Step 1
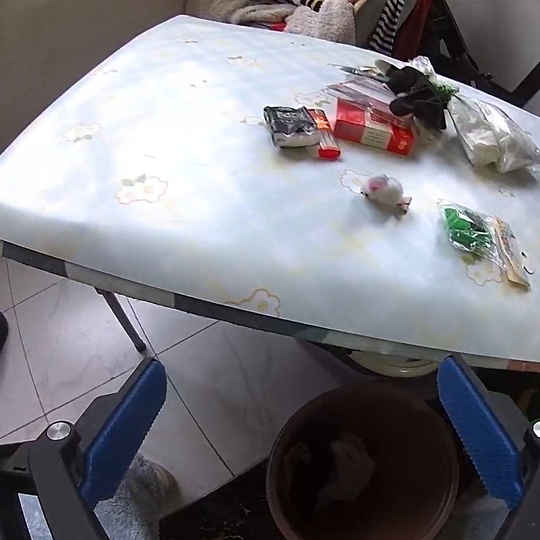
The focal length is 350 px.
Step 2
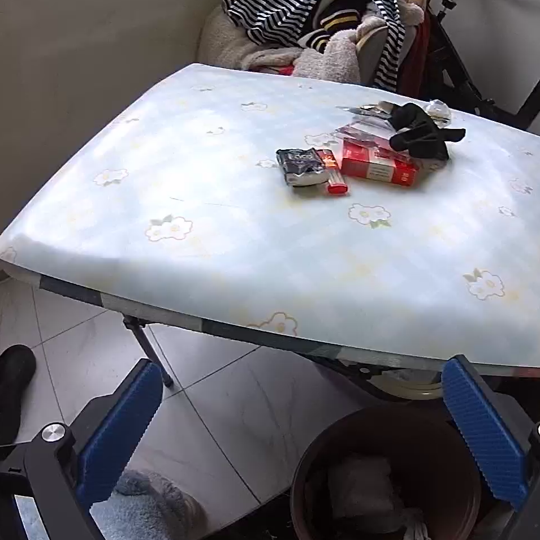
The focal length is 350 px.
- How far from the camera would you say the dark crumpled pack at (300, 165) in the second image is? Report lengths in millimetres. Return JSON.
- {"value_mm": 366}
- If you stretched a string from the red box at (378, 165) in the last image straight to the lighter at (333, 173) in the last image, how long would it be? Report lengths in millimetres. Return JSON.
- {"value_mm": 53}
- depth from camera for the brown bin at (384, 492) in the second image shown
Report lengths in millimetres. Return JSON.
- {"value_mm": 466}
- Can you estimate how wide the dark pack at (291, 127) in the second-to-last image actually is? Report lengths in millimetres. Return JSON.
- {"value_mm": 47}
